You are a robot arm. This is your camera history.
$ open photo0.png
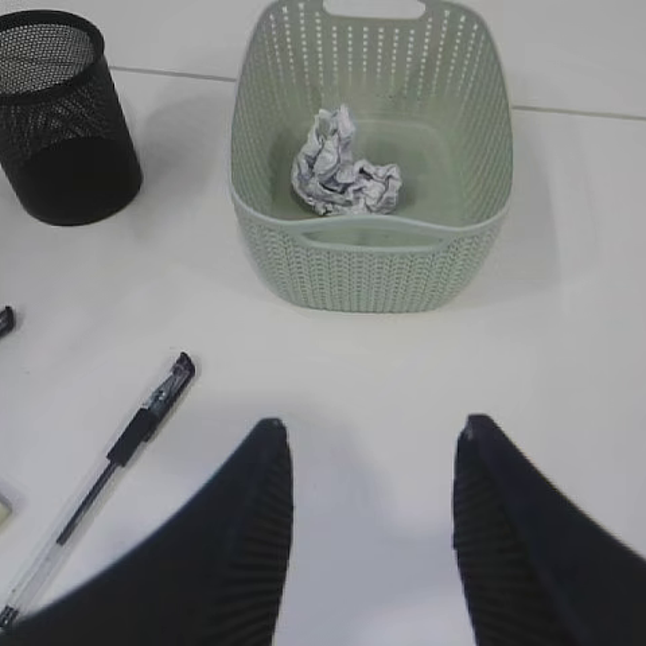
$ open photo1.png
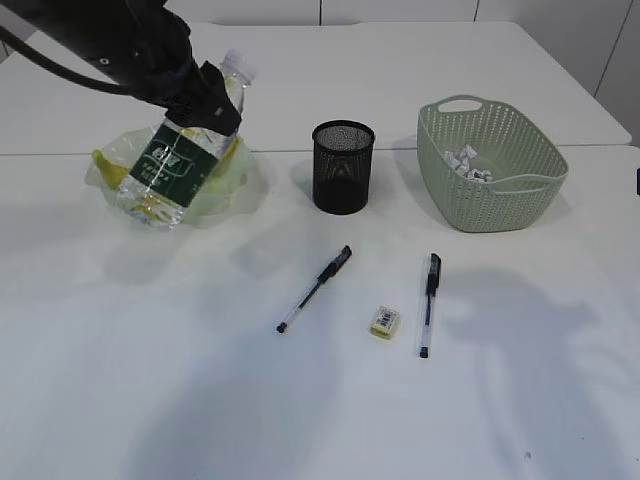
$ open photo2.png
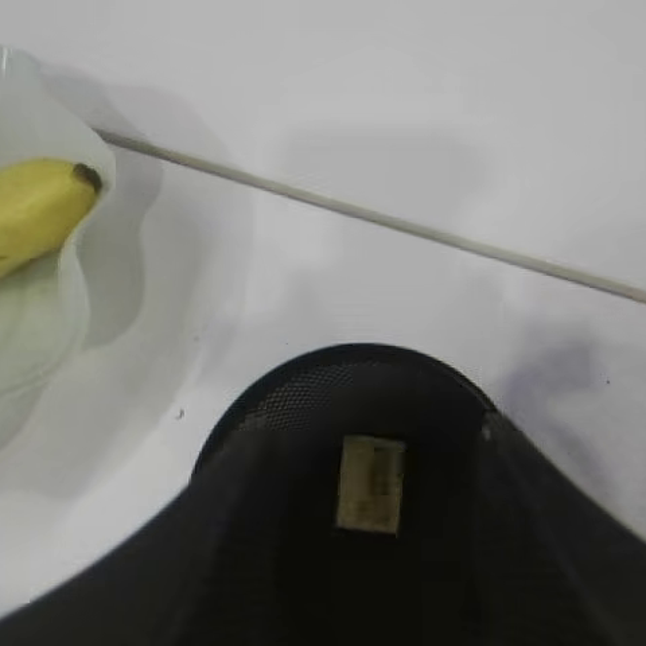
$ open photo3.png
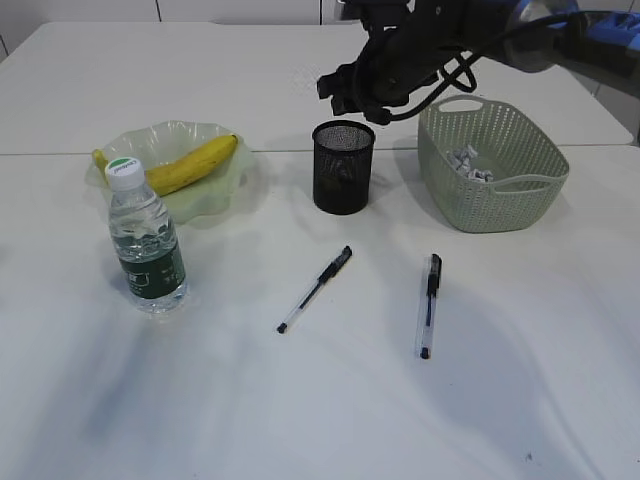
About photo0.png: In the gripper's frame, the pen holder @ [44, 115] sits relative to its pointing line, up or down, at 1.3 centimeters up.
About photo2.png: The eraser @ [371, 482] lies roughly 12.2 centimeters from the fingertips.
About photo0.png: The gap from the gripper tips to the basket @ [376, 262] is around 22.1 centimeters.
